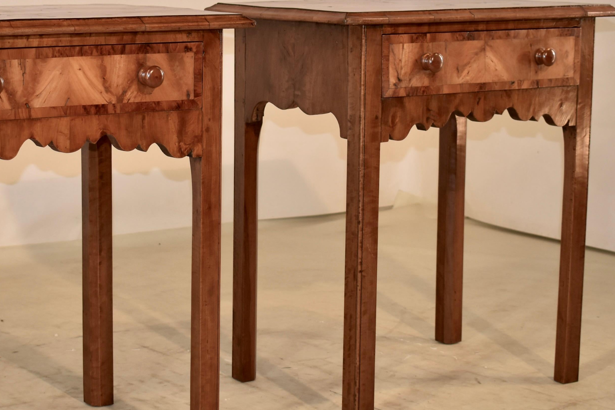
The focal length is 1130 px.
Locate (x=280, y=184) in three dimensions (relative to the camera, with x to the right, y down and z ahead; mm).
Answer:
(-128, -96, 5280)

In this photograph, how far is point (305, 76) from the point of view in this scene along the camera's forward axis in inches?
107

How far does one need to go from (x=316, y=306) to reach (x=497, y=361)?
0.75m

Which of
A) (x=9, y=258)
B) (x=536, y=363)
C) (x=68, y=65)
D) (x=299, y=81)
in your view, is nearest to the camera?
(x=68, y=65)

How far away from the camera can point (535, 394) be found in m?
2.99

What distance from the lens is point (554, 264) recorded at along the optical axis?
4.46 metres

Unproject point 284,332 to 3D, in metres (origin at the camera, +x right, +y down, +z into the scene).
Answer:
(-0.07, 0.39, 3.50)

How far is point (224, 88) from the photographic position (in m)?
5.17

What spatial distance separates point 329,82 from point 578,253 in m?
0.91

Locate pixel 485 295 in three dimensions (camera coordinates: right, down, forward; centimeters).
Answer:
(61, 31, 396)

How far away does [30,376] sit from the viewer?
3.03 m

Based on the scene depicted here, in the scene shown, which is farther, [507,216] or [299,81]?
[507,216]

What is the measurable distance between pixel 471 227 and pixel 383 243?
0.57 metres

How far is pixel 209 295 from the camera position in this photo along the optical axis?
8.12ft

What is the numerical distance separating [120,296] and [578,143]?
1676 mm

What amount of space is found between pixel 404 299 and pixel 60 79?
1.99 meters

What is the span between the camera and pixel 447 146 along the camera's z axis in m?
3.30

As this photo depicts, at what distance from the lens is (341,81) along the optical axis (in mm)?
2590

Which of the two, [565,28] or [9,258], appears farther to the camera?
[9,258]

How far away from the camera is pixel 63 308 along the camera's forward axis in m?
3.69

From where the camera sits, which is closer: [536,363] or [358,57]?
[358,57]

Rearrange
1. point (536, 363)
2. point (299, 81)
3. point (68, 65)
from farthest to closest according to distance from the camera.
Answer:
point (536, 363)
point (299, 81)
point (68, 65)

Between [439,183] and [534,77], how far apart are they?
548 mm
